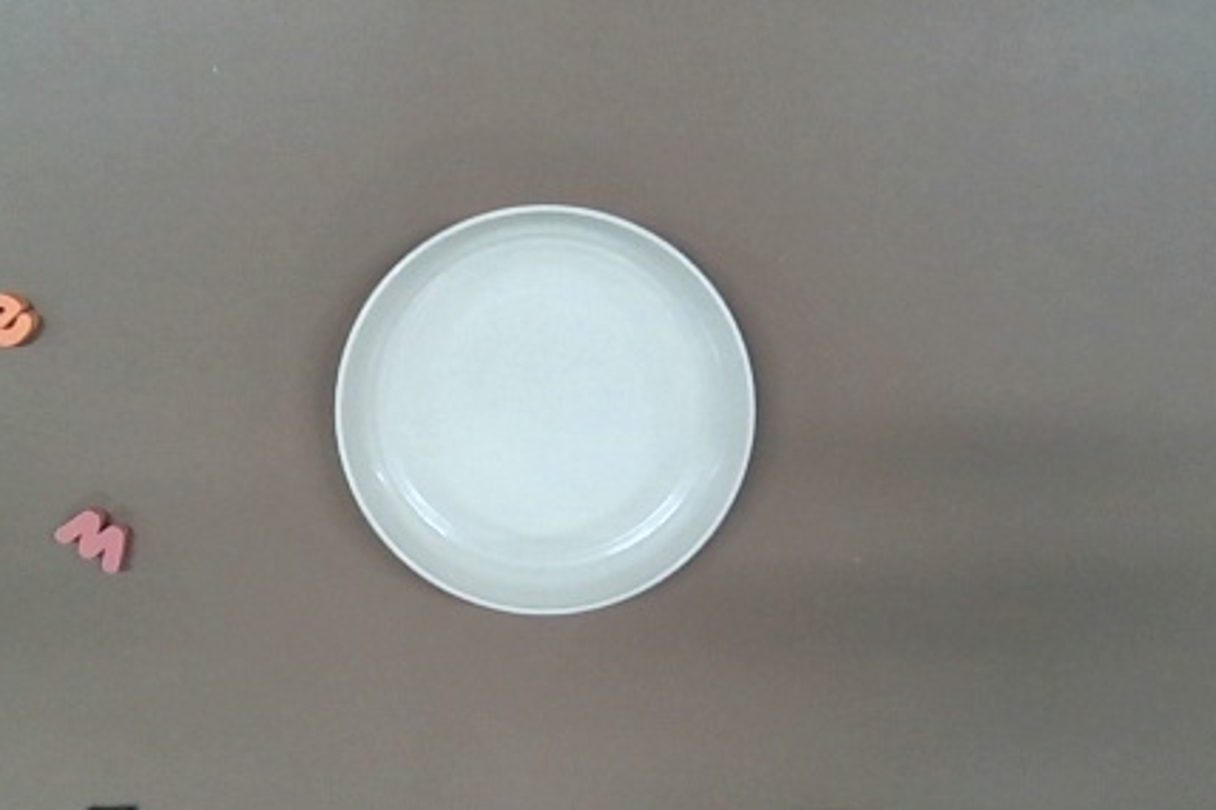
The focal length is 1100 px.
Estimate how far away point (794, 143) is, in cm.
51.6
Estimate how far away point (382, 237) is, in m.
0.527
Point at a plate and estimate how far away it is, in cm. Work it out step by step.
Position in the image: (546, 399)
Edges: (336, 409), (754, 409)
Apparent span = 754 − 336 = 418 px
Actual span ≈ 19.8 cm
Distance from the camera = focal length × actual span ÷ apparent span = 1100 × 19.8 ÷ 418 = 52.1 cm
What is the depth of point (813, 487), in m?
0.556
